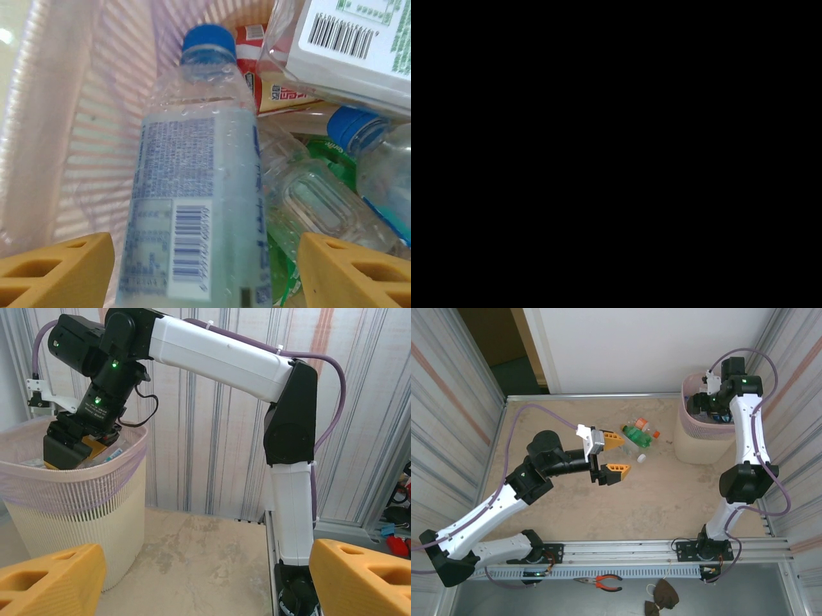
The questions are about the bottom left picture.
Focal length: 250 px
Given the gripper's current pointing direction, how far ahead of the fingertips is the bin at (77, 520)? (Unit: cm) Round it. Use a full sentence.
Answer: In the gripper's forward direction, the gap from the tips to the bin at (77, 520) measures 25 centimeters.
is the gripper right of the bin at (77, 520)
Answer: yep
